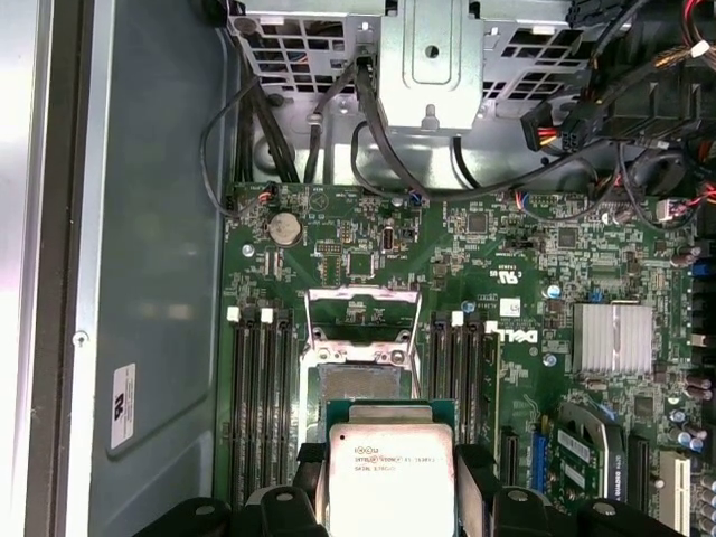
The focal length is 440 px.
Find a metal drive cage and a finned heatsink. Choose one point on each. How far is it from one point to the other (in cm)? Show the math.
Metal drive cage: at (432, 56), depth ~ 20.6 cm
Finned heatsink: at (613, 338), depth ~ 26.9 cm
Offset across the image ~ 18.7 cm
Depth offset = 26.9 - 20.6 = 6.3 cm
Total distance = sqrt(offset across the image**2 + depth offset**2) = sqrt(18.7**2 + 6.3**2) = 19.7 cm
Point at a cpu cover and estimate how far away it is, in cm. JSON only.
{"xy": [364, 321], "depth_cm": 28.3}
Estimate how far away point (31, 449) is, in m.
0.13
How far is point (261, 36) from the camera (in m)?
0.23
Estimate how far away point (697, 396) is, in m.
0.28
